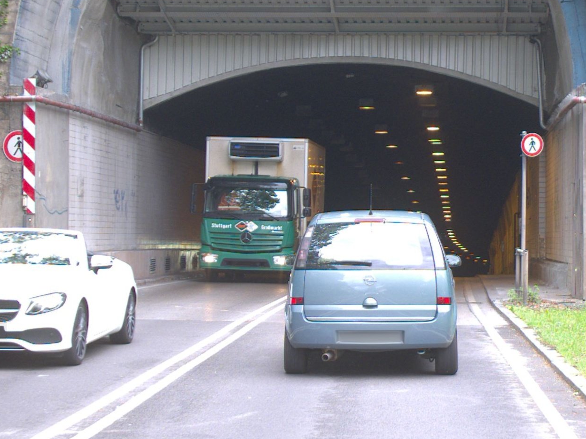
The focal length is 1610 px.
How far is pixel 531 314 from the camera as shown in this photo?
24.1 m

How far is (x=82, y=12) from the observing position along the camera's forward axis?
3262cm

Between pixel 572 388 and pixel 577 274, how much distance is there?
18.4 meters

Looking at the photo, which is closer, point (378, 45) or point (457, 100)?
point (378, 45)

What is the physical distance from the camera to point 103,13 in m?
32.9

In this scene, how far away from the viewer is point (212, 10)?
121 ft

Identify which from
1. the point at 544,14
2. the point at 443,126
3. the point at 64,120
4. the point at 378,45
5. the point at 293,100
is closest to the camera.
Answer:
the point at 64,120

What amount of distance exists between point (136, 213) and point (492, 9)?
371 inches

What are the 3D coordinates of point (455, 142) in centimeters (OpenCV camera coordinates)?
(611, -289, 6058)

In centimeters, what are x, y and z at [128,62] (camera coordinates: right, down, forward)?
(-374, -356, 3686)

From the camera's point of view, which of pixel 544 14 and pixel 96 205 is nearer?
pixel 96 205

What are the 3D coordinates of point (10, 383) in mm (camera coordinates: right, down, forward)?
(-2615, 1515, 14984)

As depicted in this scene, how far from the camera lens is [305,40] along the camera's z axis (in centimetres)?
3866

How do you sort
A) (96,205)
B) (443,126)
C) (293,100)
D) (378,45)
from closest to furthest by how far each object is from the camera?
1. (96,205)
2. (378,45)
3. (293,100)
4. (443,126)

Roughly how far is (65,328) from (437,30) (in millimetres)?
22664

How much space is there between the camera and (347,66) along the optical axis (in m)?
39.2

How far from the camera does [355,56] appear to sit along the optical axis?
38.5 m

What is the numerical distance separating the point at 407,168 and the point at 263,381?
6502 cm

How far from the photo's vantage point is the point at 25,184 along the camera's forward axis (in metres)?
30.2

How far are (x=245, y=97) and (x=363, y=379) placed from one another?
93.1ft

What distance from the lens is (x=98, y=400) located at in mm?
13479

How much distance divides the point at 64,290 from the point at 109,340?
1.04 metres

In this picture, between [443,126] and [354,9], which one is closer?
[354,9]
